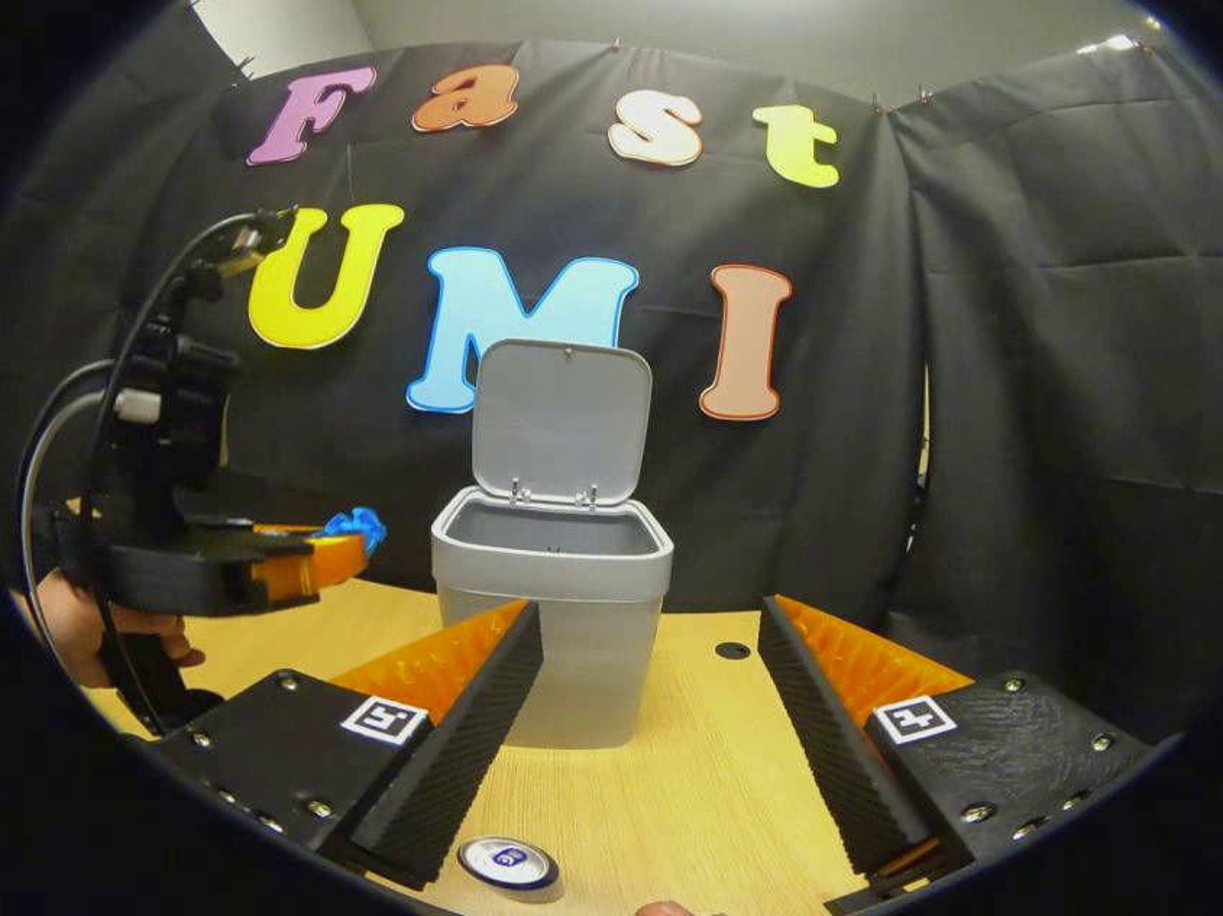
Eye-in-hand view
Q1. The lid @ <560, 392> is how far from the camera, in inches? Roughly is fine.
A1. It's 19 in away.

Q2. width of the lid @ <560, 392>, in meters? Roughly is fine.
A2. roughly 0.19 m

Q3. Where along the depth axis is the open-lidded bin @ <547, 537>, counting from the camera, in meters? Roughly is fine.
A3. The open-lidded bin @ <547, 537> sits about 0.51 m away.

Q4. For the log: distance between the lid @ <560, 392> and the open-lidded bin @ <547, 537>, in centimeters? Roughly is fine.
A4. 20 cm

